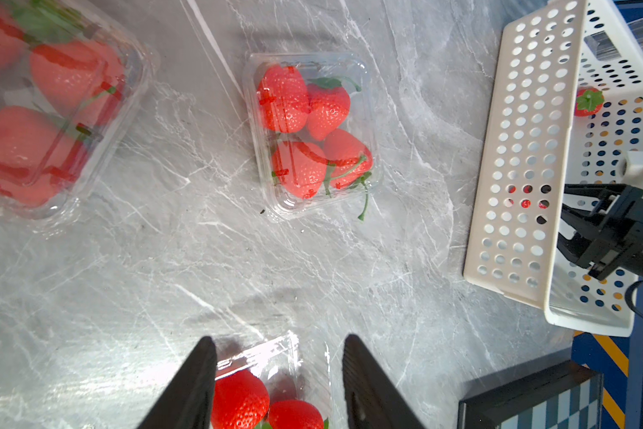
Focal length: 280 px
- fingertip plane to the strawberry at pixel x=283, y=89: 13 centimetres
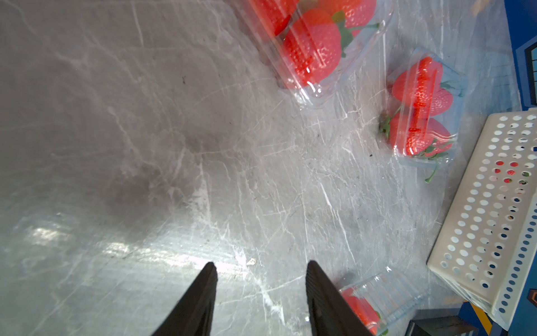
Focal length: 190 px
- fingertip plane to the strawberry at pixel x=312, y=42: 6 centimetres
